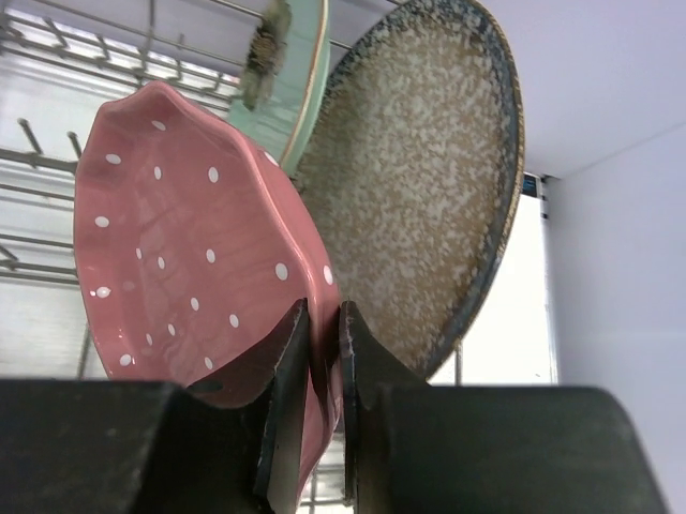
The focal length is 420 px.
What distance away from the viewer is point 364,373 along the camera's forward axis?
84 millimetres

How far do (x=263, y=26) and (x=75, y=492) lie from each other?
0.40 meters

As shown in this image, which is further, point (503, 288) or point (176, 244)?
point (503, 288)

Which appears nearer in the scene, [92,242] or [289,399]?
[289,399]

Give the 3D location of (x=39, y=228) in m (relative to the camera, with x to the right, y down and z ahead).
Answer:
(-0.256, -0.029, 0.349)

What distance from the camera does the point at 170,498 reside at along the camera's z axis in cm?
3.1

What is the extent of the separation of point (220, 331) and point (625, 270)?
0.54m

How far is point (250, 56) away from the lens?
1.238ft

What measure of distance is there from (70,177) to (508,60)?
36.2 centimetres

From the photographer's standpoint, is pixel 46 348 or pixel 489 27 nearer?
pixel 489 27

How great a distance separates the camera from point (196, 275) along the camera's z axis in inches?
7.68

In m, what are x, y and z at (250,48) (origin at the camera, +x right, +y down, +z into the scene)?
(-0.084, -0.193, 0.374)

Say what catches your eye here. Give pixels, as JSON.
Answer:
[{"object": "mint-green plate", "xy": [302, 75]}]

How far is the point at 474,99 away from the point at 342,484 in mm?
367

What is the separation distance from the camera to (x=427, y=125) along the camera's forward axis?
0.24m

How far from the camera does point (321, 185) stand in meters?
0.35

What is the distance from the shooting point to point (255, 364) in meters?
0.09

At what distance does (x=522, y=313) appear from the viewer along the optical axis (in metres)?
0.55
